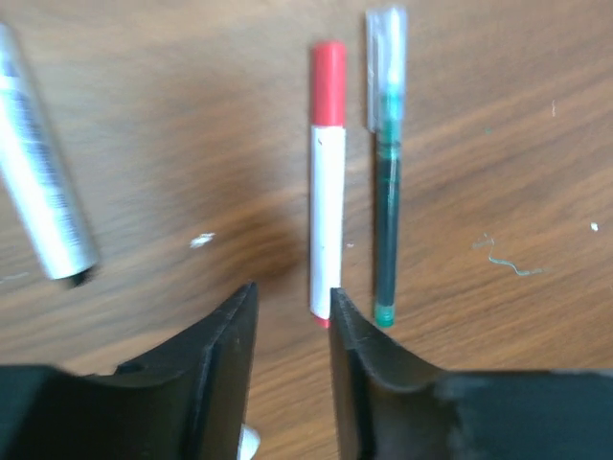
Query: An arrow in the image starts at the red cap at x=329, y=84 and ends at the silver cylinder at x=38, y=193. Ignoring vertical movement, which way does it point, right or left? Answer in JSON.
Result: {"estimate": "left"}
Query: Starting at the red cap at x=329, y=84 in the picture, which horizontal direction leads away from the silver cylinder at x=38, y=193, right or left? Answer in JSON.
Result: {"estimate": "right"}
